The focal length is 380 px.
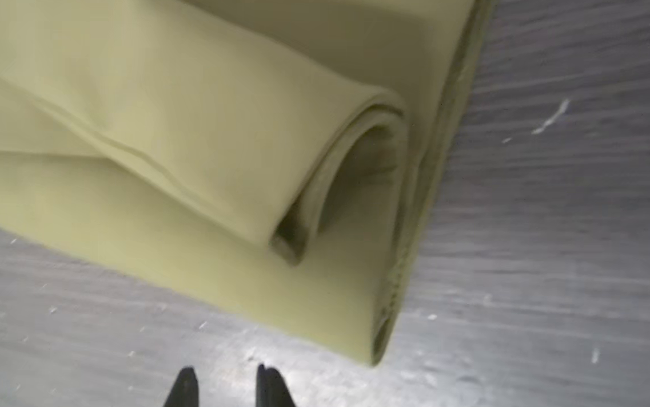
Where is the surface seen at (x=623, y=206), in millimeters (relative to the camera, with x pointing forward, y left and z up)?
(134, -81, 1)

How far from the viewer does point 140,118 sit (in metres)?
0.130

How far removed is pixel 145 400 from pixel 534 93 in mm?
219

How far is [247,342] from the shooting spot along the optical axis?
177 millimetres

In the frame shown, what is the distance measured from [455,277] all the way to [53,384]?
24.7 cm

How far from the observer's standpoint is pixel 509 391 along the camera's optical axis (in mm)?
150

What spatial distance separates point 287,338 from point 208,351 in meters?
0.043

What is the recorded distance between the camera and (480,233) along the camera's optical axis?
0.145m

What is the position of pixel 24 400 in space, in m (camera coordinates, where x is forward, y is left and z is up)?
(0.239, 0.209, -0.131)

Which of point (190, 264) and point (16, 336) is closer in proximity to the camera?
point (190, 264)

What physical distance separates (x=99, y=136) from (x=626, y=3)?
0.181m

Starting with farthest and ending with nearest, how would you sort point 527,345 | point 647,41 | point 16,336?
point 16,336
point 527,345
point 647,41

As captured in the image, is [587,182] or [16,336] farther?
[16,336]

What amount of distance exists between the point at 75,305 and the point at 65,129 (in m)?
0.106

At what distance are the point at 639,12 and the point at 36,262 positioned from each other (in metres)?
0.294

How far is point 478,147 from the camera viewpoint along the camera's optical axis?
5.53 inches

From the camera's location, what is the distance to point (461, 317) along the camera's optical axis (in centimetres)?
15.1

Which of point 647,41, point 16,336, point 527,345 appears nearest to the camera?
point 647,41

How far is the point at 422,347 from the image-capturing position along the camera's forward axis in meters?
0.156

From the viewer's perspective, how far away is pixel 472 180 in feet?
0.467

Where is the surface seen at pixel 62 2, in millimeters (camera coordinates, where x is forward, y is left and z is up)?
(143, 116, 84)

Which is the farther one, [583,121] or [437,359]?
[437,359]

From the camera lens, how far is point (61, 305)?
21.3 cm
